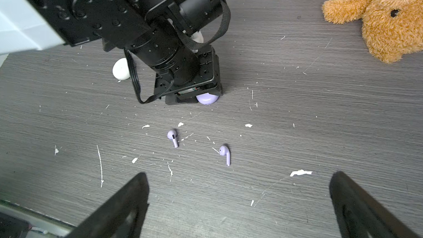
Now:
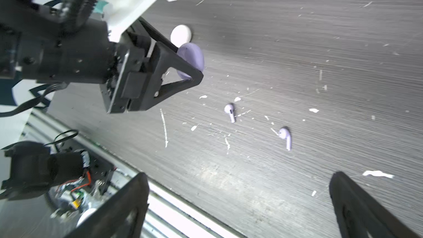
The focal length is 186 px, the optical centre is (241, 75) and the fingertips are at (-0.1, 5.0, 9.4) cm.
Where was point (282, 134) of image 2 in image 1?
[222, 152]
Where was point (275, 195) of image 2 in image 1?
[217, 214]
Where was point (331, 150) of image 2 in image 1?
[264, 158]
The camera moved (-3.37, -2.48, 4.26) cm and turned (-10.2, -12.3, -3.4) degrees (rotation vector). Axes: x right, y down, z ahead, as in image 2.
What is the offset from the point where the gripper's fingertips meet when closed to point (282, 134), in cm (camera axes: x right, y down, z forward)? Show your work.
Match in image 1: (222, 152)
Lens distortion: small
Corrected for the turn = (222, 152) rotated by (10.2, 12.3, 3.4) degrees = (259, 115)
Shift in x = 259 − 282 = -23 px
Pixels from centre = 259 − 241 = 18 px
Depth = (focal length × move right − pixels from centre × move ahead) ÷ shift = (186 × (-3.37) − 18 × 4.26) ÷ (-23) = (-626.82 − 76.68) ÷ (-23) = -703.5 ÷ (-23) = 30.6 cm
Right of the camera ≈ 6.9 cm
Down from the camera ≈ 9.2 cm
From the fingertips = (right, down, depth) − fingertips = (6.9, 9.2, 30.6) − (-0.1, 5.0, 9.4) = (7.0, 4.2, 21.2) cm
Would closing now pinch that exact spot? no
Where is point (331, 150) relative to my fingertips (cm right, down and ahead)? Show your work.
Match in image 1: (264, 158)
Lens distortion: small
Corrected for the turn = (264, 158) rotated by (10.2, 12.3, 3.4) degrees = (300, 126)
Shift in x = 300 − 331 = -31 px
Pixels from centre = 300 − 241 = 59 px
Depth = (focal length × move right − pixels from centre × move ahead) ÷ shift = (186 × (-3.37) − 59 × 4.26) ÷ (-31) = (-626.82 − 251.34) ÷ (-31) = -878.16 ÷ (-31) = 28.3 cm
Right of the camera ≈ 13.8 cm
Down from the camera ≈ 10.7 cm
From the fingertips = (right, down, depth) − fingertips = (13.8, 10.7, 28.3) − (-0.1, 5.0, 9.4) = (13.9, 5.7, 18.9) cm
Would closing now pinch that exact spot? no
